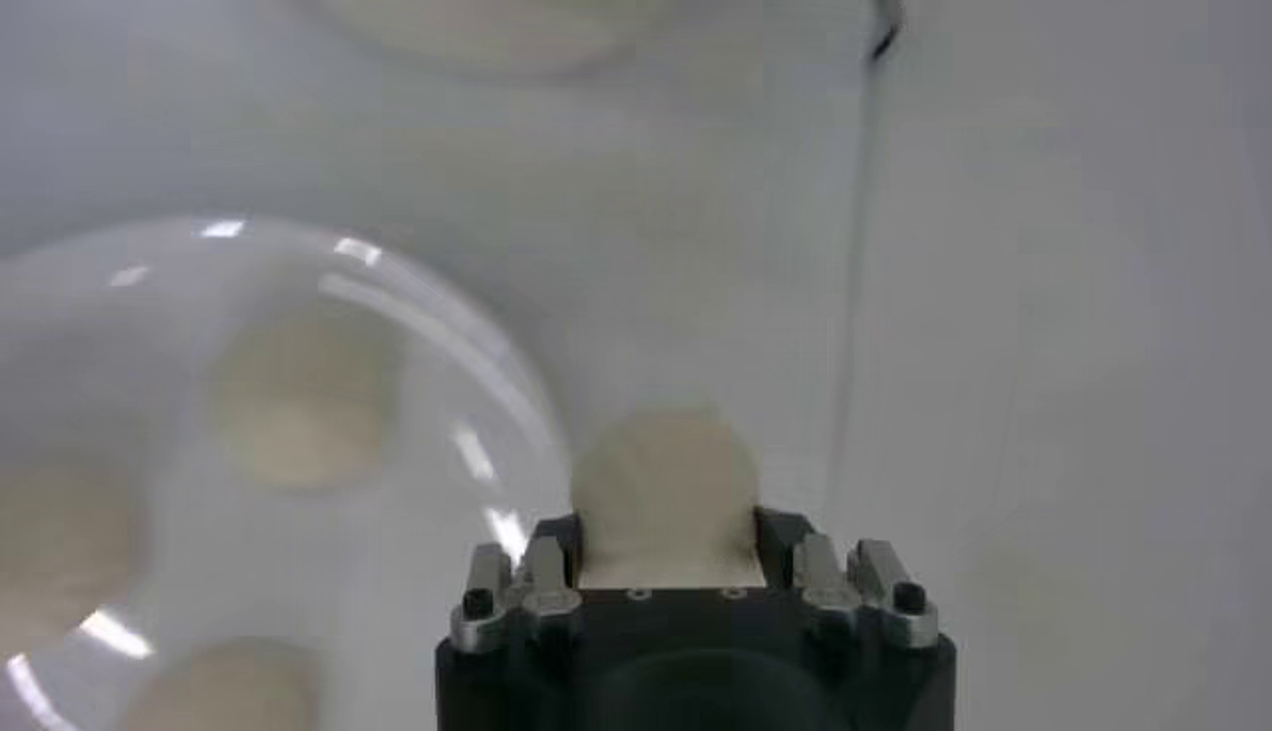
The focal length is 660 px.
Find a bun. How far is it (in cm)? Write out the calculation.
Location: (664, 479)
Endpoints: (573, 502), (758, 495)
Size in pixels = √((758 − 573)² + (502 − 495)²) = 185 px
Physical size ≈ 6.3 cm
Distance from the camera = focal length × physical size / size in pixels = 660 × 6.3 / 185 = 22.5 cm
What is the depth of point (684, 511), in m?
0.215
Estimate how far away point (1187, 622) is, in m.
0.541
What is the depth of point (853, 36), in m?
0.430
